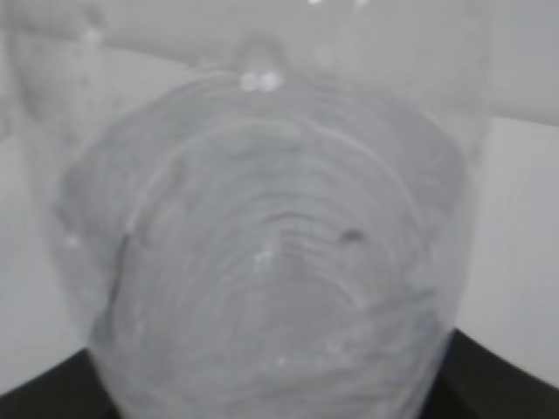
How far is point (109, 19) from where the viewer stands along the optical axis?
1.631 ft

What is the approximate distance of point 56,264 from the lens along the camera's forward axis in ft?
0.90

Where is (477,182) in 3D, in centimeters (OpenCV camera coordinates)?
(14.6, -0.8, 32.1)

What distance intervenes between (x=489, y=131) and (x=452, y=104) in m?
0.04

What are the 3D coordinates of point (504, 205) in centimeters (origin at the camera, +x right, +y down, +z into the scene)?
(15.6, 0.9, 30.2)

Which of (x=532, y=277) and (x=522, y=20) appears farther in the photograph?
(x=522, y=20)

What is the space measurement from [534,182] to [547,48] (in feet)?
0.38

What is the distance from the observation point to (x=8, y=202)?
0.33 m

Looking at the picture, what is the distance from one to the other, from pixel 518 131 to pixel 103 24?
1.481ft

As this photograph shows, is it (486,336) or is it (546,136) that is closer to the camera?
(486,336)

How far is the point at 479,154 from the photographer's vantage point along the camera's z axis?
34.8cm

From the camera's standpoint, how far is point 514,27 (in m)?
0.35

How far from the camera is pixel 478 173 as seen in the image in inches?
12.98

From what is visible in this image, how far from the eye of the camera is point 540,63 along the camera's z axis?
0.36 m

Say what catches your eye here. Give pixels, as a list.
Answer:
- bottle (263, 245)

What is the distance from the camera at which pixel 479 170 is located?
13.06 inches

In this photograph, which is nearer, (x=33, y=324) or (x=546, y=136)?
(x=33, y=324)

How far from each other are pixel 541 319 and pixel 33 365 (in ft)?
0.87
